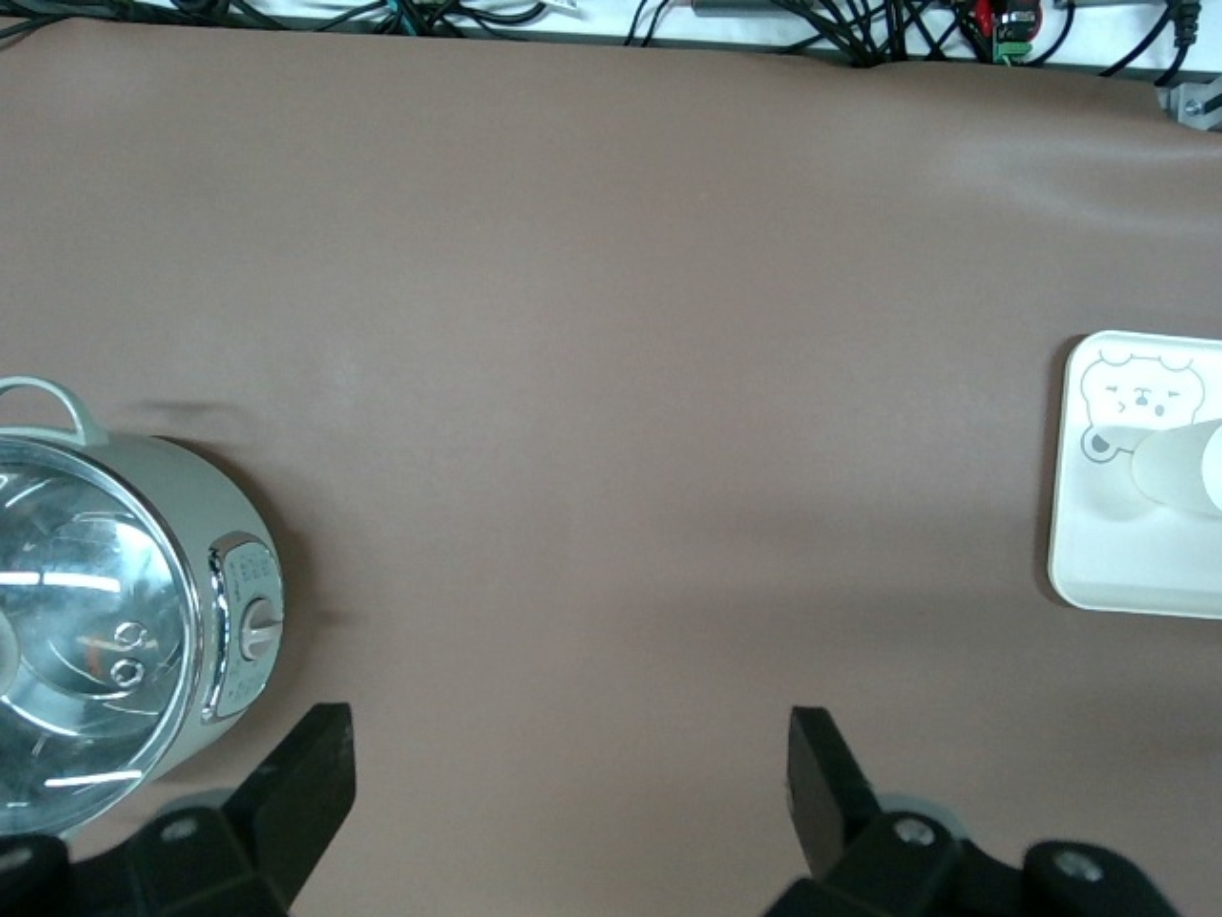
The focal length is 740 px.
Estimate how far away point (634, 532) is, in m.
0.58
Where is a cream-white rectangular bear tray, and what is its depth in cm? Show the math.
Pixel: (1127, 553)
Endpoints: (1133, 610), (1152, 335)
Apparent size = √((1152 - 1133)² + (610 - 335)²) = 276 px
True size ≈ 22.0 cm
Distance = focal length · true size / apparent size = 740 · 22.0 / 276 = 59.0 cm
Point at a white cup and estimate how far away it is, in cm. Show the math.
Pixel: (1177, 463)
Endpoints: (1177, 428), (1177, 507)
Apparent size = 507 - 428 = 79 px
True size ≈ 5.8 cm
Distance = focal length · true size / apparent size = 740 · 5.8 / 79 = 54.3 cm
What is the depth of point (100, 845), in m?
0.57
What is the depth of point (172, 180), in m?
0.57
